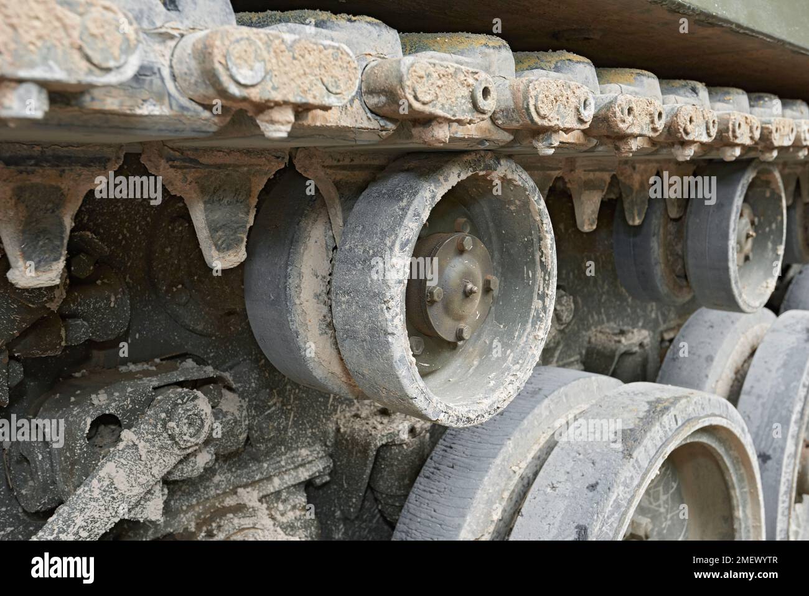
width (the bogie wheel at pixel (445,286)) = 0.34 meters
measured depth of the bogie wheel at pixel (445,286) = 1.46 meters
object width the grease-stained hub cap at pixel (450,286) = 0.14 meters
